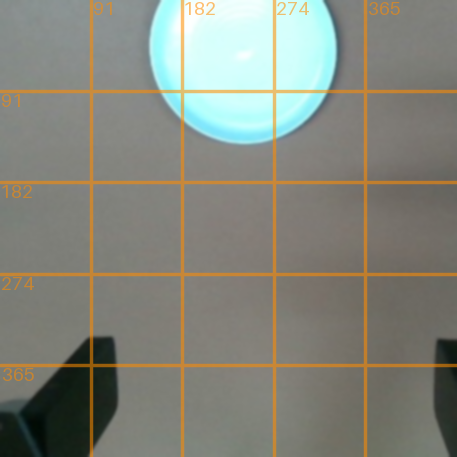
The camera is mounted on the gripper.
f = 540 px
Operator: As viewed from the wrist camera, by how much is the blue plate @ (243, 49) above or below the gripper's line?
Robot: Up 145 millimeters.
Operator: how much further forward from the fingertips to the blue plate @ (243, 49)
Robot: Approximately 400 millimeters.
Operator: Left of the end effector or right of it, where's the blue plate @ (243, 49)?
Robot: Left.
